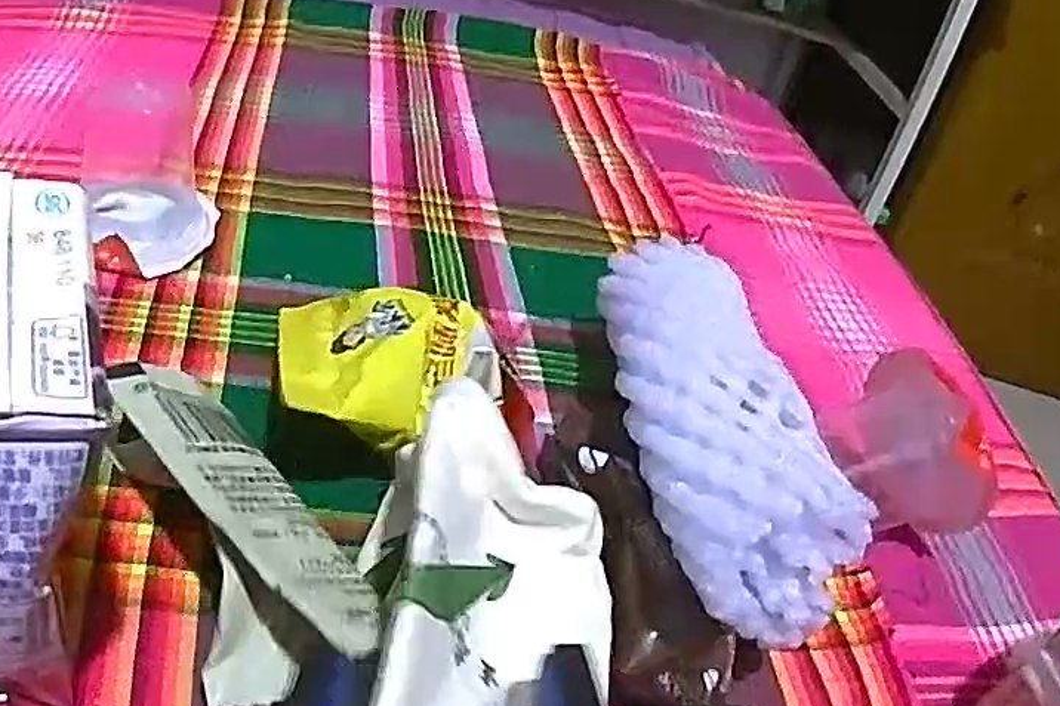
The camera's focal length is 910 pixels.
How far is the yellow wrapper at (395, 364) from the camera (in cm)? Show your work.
Real size ≈ 4.4 cm
Edges: (280, 394), (491, 340)
Size in the image = √((491 − 280)² + (394 − 340)²) = 218 px
Depth = focal length × real size ÷ size in the image = 910 × 4.4 ÷ 218 = 18.4 cm
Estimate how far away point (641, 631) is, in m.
0.155
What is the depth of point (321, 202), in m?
0.261
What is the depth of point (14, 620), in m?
0.103
